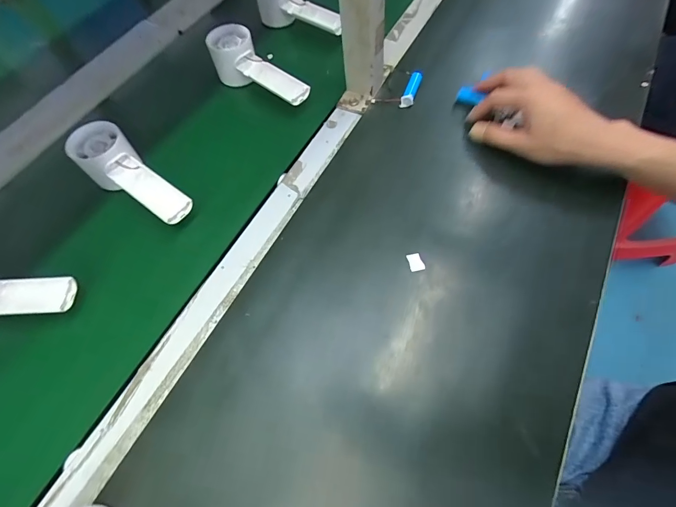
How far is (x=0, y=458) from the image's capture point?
1.337ft

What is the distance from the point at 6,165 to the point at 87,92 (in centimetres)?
14.7

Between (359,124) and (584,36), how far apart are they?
1.805 feet

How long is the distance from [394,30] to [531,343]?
0.515 m

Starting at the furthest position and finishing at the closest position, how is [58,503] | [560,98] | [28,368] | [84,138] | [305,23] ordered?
[305,23]
[28,368]
[84,138]
[560,98]
[58,503]

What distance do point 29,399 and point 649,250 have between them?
1394 mm

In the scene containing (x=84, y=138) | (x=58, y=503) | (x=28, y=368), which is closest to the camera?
(x=58, y=503)

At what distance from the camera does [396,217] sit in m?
0.514

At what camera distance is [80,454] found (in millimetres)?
301

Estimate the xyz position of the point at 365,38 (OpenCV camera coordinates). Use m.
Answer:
(0.031, -0.242, 0.412)

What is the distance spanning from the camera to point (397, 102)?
0.461m

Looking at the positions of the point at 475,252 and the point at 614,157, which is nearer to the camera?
the point at 614,157

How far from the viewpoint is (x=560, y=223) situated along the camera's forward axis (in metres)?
0.495

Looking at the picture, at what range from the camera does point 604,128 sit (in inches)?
14.21

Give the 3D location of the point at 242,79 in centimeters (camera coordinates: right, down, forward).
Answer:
(-12.8, -23.4, 49.2)

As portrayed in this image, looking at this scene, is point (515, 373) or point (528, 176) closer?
point (528, 176)

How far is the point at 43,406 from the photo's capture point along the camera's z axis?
44.8cm

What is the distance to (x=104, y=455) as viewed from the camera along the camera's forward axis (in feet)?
0.983

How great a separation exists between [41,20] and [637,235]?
151.7 centimetres

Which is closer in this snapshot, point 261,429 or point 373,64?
point 373,64

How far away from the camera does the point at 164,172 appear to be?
2.257 feet

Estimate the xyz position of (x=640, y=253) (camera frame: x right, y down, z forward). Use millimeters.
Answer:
(862, -1, 1044)

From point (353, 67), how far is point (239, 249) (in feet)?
0.832
